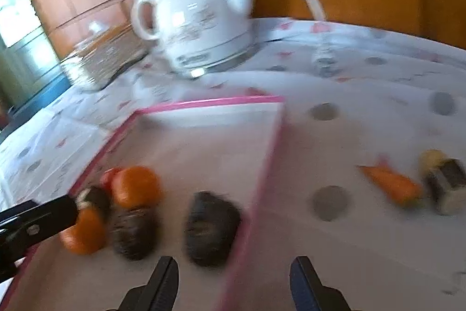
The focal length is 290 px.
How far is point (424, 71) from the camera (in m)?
0.29
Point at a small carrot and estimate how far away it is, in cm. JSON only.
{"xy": [392, 184], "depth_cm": 18.5}
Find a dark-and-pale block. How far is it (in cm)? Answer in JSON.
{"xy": [450, 186], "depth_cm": 15.3}
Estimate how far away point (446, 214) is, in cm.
16.9
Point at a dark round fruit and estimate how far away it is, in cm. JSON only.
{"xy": [212, 229], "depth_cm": 17.5}
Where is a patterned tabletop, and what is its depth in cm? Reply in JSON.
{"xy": [448, 257], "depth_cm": 14.8}
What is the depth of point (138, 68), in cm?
54.2
